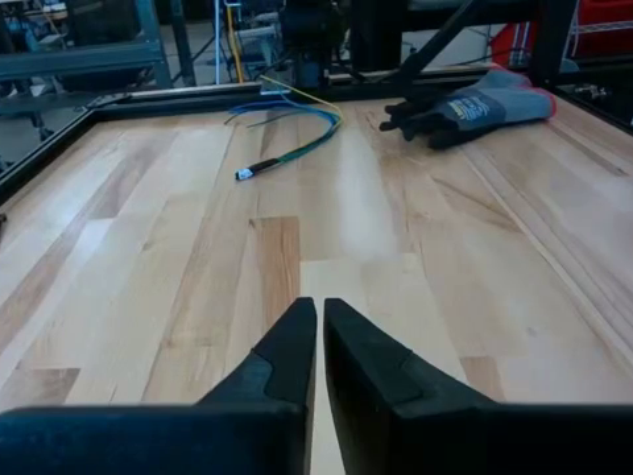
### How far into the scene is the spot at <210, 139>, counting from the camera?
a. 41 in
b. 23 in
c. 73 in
b. 23 in

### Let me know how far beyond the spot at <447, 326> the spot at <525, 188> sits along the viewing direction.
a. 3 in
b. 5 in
b. 5 in

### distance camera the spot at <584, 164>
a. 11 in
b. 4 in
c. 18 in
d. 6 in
c. 18 in

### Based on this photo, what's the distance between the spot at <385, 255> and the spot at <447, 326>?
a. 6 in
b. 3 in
b. 3 in

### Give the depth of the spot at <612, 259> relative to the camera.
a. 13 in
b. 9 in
a. 13 in

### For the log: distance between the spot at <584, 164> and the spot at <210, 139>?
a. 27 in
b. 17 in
b. 17 in

